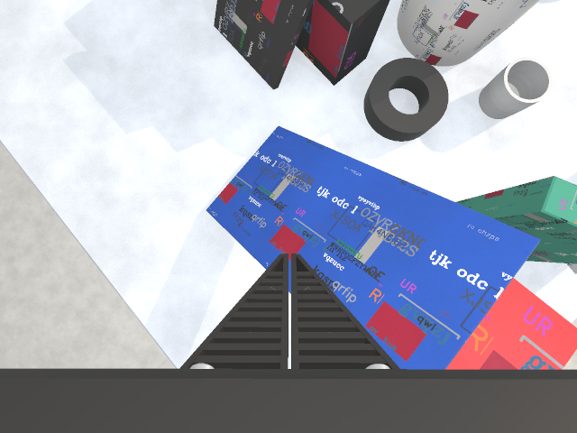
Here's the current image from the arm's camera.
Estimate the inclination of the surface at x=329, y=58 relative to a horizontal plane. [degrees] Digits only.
90
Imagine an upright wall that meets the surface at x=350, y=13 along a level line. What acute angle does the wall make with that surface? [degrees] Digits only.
89
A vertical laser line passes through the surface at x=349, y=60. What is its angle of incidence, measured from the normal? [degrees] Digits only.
90
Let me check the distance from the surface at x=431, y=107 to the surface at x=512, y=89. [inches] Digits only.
3
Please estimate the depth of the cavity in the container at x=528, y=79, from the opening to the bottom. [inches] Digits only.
1
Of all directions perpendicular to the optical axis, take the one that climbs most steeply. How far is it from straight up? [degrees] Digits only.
84
